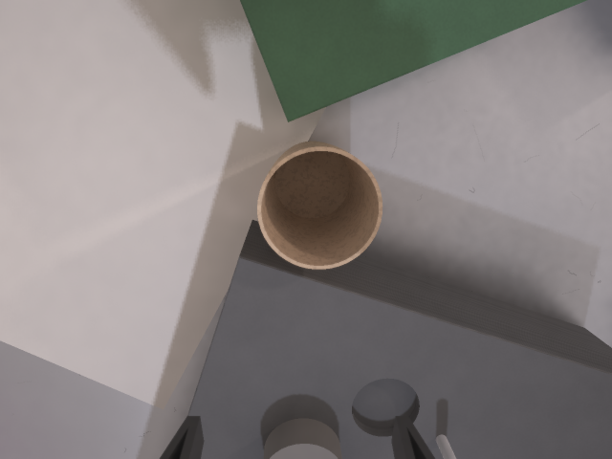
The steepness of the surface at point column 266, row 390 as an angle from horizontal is 0 degrees.
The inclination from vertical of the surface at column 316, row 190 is 90 degrees.
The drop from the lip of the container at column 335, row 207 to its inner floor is 5.8 cm.
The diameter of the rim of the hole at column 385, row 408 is 2.8 cm.
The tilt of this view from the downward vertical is 16 degrees.
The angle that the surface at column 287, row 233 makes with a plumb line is 2 degrees.
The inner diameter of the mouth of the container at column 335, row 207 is 3.9 cm.
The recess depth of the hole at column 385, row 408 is 0.5 cm.
